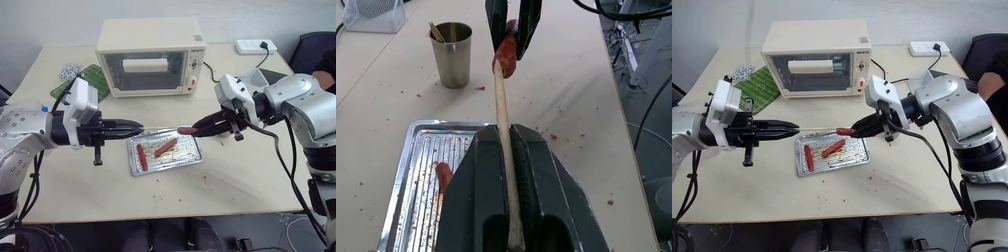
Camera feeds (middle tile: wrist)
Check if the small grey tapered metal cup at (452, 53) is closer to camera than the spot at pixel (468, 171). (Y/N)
N
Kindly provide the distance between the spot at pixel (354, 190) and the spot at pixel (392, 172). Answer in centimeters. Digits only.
4.1
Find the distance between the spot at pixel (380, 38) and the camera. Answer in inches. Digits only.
19.4
